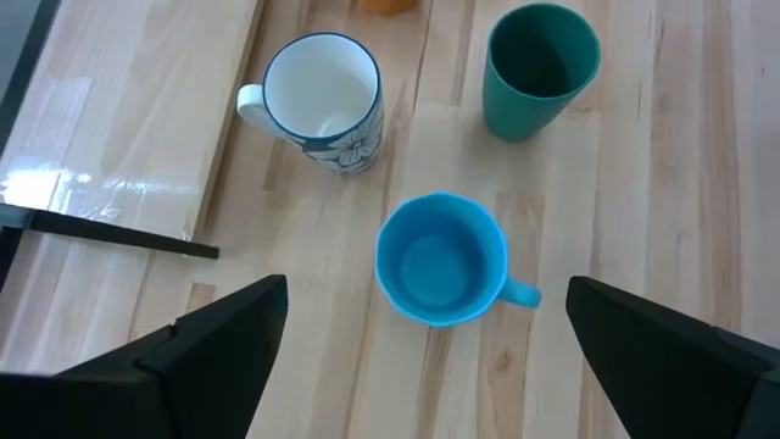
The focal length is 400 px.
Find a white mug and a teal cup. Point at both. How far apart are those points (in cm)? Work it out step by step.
White mug: pixel (315, 103), depth ≈ 29.5 cm
Teal cup: pixel (542, 46), depth ≈ 31.7 cm
Difference in the image plane ≈ 18.7 cm
Depth difference = 31.7 − 29.5 = 2.2 cm
Straight-line distance = √(difference in the image plane² + depth difference²) = √(18.7² + 2.2²) = 18.8 cm
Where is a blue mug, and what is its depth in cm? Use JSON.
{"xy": [443, 260], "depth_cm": 34.7}
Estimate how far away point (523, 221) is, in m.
0.355
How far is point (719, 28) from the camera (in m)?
0.380
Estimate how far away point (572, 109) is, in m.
0.373
